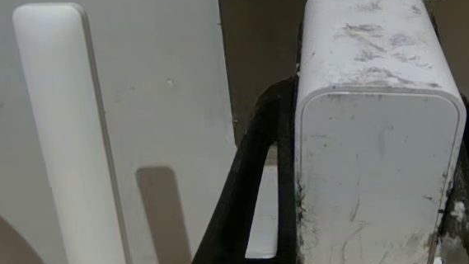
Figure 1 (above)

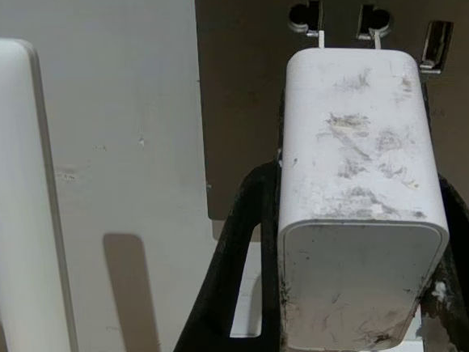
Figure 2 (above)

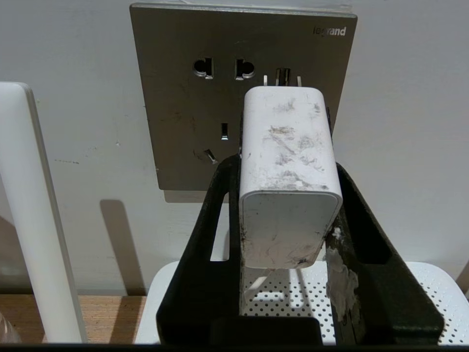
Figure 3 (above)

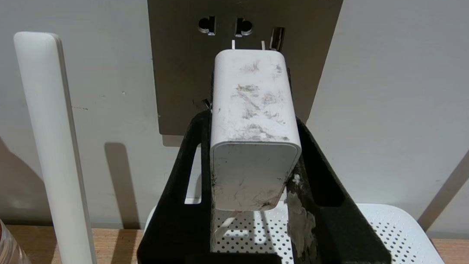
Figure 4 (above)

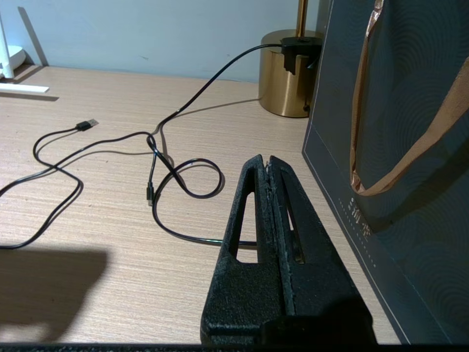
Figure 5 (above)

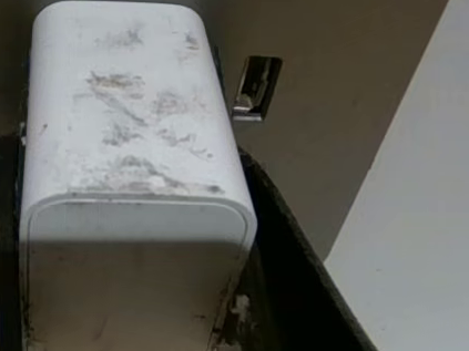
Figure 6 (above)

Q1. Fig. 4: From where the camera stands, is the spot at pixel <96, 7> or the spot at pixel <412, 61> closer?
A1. spot at pixel <96, 7>

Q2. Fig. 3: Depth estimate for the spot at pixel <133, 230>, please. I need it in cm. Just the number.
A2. 20.0

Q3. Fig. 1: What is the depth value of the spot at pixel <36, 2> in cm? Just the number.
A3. 16.7

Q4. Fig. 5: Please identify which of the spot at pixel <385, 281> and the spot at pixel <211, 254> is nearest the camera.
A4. spot at pixel <385, 281>

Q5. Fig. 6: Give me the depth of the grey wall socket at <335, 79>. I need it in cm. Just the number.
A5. 12.9

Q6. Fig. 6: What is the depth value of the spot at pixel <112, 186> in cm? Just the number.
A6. 8.7

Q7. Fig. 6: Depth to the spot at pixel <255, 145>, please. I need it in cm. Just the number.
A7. 13.6

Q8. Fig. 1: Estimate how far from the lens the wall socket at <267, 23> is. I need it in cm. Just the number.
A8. 15.2

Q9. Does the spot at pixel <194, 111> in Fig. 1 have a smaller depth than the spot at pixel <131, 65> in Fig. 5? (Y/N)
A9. Y

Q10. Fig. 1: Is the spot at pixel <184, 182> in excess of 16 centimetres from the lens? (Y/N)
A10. Y

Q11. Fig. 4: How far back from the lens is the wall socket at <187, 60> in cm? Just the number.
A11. 13.4

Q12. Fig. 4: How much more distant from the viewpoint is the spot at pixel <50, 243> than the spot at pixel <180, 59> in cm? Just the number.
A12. 7.3

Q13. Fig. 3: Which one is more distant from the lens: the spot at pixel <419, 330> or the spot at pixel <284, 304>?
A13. spot at pixel <284, 304>

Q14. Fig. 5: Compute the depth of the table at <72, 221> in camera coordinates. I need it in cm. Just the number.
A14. 36.5

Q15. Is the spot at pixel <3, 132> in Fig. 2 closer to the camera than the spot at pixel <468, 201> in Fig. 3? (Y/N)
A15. Y

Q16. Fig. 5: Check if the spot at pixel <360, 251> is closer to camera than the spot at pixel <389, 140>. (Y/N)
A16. N

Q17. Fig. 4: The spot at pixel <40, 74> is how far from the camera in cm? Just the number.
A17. 9.0

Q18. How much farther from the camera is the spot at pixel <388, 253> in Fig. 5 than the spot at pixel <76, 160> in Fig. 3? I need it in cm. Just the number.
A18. 10.9

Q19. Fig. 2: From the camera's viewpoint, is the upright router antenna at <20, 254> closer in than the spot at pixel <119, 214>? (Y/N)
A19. Y

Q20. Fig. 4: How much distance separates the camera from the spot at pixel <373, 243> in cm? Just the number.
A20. 6.6

